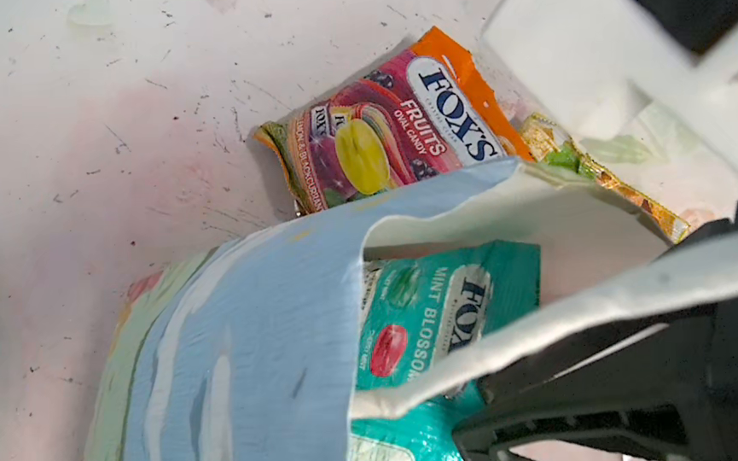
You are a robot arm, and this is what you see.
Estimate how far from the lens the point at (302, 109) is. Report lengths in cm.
Maybe 42.9 centimetres.
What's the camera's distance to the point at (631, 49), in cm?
The point at (631, 49) sits about 9.7 centimetres away.
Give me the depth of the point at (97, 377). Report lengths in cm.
About 35.2 centimetres.
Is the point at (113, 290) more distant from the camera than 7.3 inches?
Yes.
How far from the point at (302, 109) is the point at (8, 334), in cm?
About 24.7 centimetres, straight-line.
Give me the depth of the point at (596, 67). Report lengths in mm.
100 millimetres.
